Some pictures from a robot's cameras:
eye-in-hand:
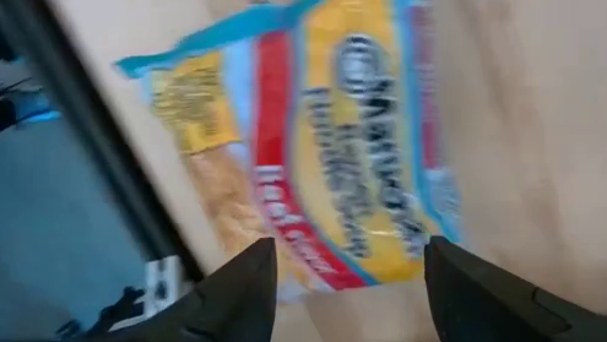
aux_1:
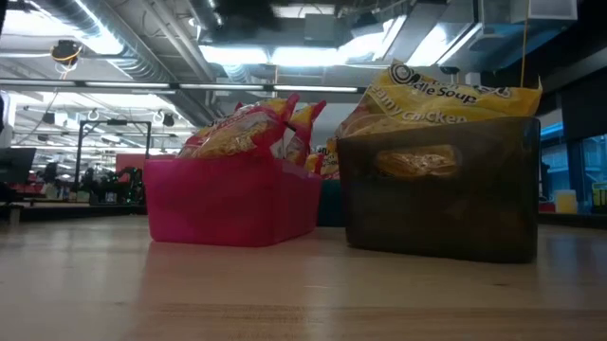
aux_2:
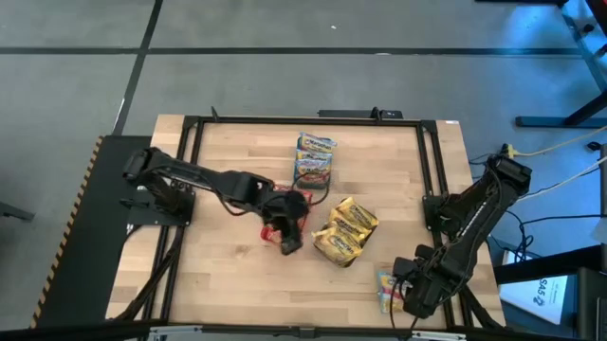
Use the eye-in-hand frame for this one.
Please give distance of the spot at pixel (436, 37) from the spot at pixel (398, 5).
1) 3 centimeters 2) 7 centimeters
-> 1)
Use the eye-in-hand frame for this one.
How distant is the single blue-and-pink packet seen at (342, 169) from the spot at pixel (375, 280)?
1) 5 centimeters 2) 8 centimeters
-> 1)
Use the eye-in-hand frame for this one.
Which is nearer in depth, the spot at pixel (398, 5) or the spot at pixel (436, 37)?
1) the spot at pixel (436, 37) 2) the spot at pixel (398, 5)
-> 2)
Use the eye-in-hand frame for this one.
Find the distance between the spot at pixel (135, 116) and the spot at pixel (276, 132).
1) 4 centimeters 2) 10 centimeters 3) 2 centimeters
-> 2)
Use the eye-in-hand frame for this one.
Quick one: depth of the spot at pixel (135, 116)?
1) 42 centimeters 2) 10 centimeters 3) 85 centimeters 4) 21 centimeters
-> 4)
